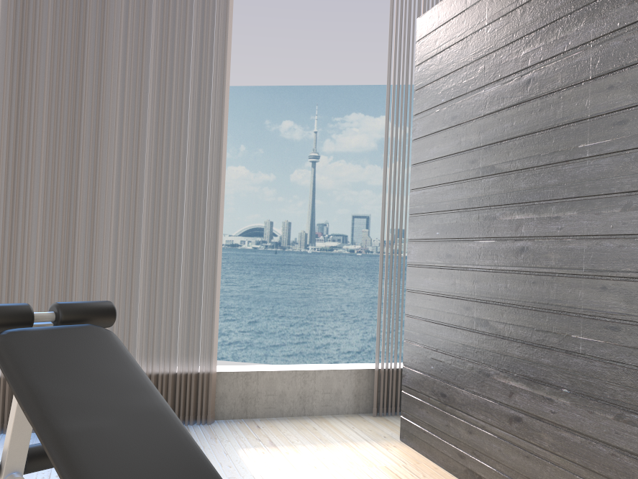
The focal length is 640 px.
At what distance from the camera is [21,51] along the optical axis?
310 cm

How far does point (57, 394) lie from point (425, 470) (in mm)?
1768

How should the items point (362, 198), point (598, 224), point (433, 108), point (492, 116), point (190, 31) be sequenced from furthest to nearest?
point (362, 198), point (190, 31), point (433, 108), point (492, 116), point (598, 224)

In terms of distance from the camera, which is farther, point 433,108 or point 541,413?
point 433,108

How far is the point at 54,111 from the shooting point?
3.16 meters

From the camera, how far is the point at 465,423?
8.67 feet

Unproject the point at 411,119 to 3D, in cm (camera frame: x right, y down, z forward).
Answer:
(471, -608, 3238)

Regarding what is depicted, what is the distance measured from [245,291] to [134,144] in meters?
30.9

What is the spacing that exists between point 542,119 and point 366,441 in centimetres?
178

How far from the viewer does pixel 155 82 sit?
3.29 meters

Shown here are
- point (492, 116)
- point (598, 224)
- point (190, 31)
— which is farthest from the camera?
point (190, 31)

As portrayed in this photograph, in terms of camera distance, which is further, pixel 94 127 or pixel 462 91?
pixel 94 127

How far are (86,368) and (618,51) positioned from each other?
1.79 meters

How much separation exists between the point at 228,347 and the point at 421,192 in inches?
1252

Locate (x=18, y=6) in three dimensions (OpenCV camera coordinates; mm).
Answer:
(-1450, -1122, 3104)

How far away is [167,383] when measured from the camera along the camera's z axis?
3.31m

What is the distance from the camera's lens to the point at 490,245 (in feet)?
8.31

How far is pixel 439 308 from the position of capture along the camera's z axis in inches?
114

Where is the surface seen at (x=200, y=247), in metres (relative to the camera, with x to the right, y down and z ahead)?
(-0.62, 0.04, 3.35)

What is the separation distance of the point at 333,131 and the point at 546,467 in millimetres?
31676

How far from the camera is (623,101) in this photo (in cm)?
191

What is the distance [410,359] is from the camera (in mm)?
3138

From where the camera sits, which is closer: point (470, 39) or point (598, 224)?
point (598, 224)
